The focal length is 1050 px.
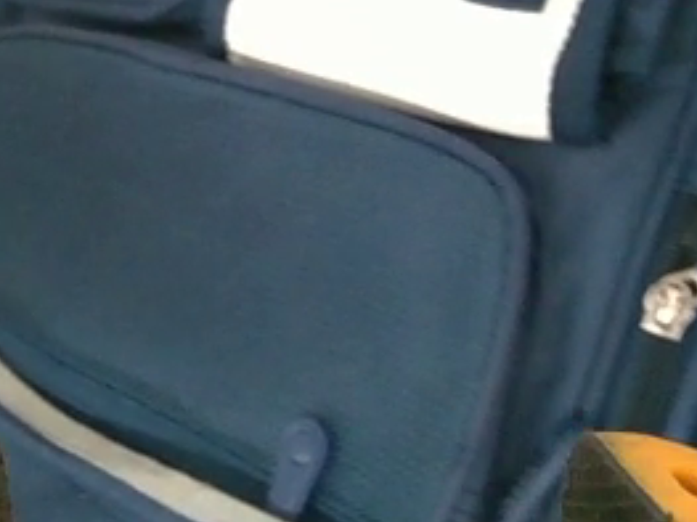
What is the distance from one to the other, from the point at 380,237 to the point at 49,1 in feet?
0.561

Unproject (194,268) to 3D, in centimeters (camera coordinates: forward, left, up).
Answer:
(29.4, 4.3, -0.2)

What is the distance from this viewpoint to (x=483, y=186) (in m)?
0.252

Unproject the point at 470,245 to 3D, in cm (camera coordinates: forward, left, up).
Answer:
(25.2, -2.9, 0.4)

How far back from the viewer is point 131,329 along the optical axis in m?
0.303

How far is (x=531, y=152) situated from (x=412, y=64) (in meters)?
0.040

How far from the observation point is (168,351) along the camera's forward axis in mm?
295

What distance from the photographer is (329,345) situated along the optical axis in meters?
0.269

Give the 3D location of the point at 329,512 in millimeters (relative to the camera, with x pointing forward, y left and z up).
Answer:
(263, 5, -60)

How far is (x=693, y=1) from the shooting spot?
0.244 meters

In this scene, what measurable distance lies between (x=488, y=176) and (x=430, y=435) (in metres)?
0.062

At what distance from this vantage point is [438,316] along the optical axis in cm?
25.4

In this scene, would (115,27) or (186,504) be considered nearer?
(186,504)

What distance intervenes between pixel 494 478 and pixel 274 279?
75mm

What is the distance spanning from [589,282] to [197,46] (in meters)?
0.145

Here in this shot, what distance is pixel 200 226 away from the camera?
0.295 metres

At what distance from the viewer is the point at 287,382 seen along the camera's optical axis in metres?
0.274

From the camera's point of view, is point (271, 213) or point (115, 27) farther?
point (115, 27)

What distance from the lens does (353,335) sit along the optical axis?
0.266 m

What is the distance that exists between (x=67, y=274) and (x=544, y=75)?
0.158 metres
